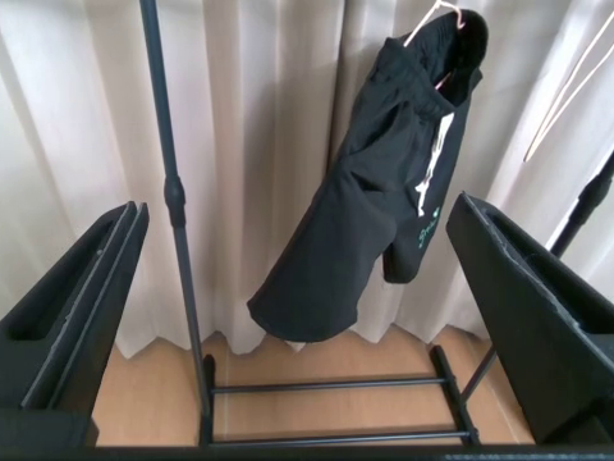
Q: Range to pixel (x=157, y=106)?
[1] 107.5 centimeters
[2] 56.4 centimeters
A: 2
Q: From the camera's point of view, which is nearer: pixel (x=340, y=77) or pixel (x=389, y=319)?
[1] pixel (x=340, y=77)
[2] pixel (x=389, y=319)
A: 1
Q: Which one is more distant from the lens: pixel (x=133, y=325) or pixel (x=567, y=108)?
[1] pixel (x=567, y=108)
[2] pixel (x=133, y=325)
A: 2
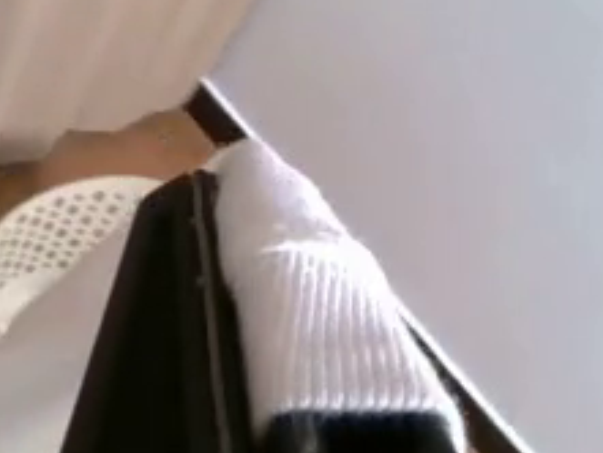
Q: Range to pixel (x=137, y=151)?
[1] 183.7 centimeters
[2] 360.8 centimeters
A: 1
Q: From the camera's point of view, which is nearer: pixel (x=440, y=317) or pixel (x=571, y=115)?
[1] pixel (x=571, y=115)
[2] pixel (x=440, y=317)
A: 1
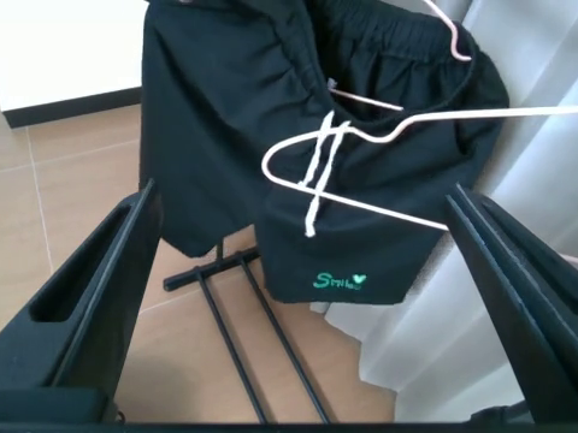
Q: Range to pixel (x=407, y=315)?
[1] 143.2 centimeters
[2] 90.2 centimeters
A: 2
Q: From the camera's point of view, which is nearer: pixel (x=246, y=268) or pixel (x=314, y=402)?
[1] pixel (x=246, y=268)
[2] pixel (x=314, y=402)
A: 2
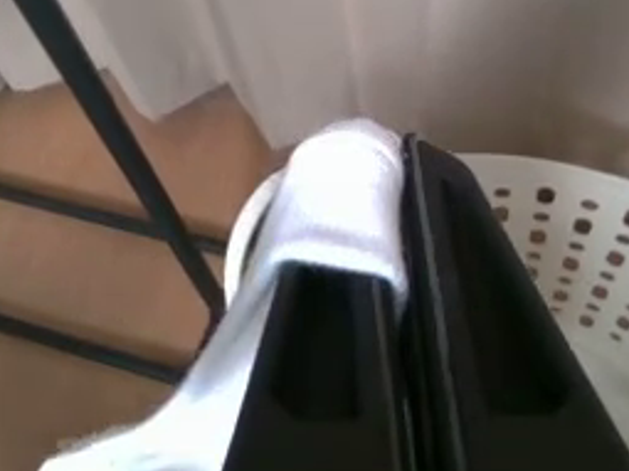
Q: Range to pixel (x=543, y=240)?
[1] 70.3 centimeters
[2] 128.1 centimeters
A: 1
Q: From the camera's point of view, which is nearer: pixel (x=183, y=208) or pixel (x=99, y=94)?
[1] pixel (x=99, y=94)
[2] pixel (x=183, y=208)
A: 1
